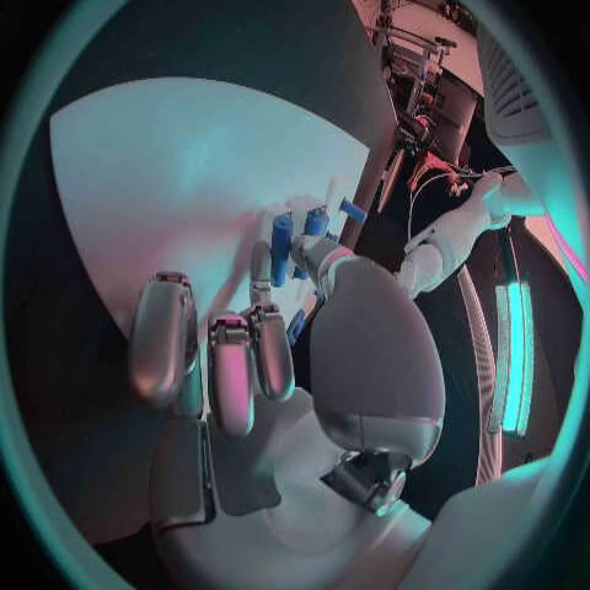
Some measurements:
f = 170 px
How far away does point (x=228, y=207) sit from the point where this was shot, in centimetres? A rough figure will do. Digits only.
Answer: 9
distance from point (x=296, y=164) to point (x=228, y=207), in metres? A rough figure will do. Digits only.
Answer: 0.07
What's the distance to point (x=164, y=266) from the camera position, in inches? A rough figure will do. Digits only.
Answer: 3
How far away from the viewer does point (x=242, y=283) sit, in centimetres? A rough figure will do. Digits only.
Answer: 14
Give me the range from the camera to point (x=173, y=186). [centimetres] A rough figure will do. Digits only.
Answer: 6
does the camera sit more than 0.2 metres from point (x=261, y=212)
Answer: Nope
